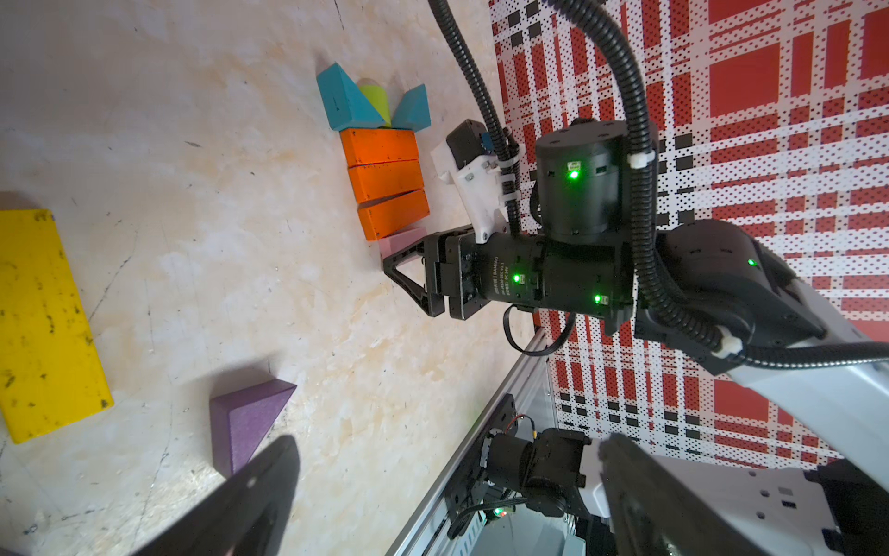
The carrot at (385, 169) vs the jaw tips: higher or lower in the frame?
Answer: higher
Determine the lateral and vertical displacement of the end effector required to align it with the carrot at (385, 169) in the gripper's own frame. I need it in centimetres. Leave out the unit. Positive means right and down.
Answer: [-6.0, -3.7]
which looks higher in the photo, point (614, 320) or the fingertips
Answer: point (614, 320)
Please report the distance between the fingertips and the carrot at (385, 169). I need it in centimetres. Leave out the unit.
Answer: 25.7
